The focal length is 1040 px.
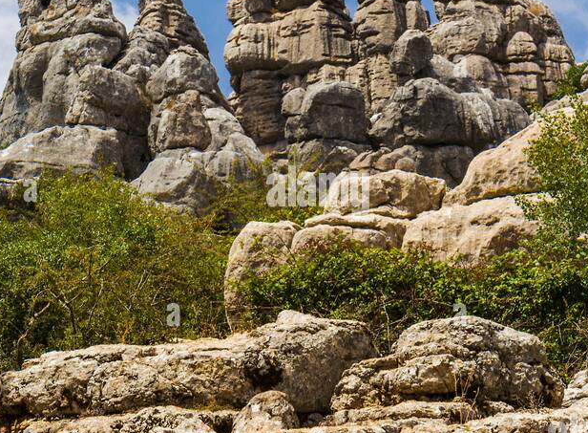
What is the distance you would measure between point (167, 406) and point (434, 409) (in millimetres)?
2850

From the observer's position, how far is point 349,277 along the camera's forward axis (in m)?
16.0

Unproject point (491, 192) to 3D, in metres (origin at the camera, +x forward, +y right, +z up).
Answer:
(19.49, 3.71, 0.45)

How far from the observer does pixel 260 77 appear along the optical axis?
208 feet

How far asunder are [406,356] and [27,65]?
4755cm

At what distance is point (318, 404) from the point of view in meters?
11.4

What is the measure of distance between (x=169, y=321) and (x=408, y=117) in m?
35.4

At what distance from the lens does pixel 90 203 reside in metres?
24.0

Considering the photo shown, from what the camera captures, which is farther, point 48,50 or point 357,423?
point 48,50

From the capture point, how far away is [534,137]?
1937 cm

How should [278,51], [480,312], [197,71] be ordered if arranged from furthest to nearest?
[278,51], [197,71], [480,312]

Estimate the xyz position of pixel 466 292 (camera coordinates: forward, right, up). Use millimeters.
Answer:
(15706, 2617, -1145)

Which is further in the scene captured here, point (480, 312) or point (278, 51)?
point (278, 51)

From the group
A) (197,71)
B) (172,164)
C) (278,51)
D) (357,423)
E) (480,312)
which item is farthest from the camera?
(278,51)

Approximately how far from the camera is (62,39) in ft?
180

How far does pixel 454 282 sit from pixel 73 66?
131 ft

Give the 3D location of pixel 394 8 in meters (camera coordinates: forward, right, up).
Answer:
(65.82, 6.37, 13.15)

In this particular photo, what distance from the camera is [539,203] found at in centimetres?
1678

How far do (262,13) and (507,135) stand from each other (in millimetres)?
20123

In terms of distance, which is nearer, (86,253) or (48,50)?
(86,253)

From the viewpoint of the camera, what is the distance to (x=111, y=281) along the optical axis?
16884mm

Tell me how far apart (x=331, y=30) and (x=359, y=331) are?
2074 inches

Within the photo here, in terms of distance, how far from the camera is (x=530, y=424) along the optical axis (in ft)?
29.3
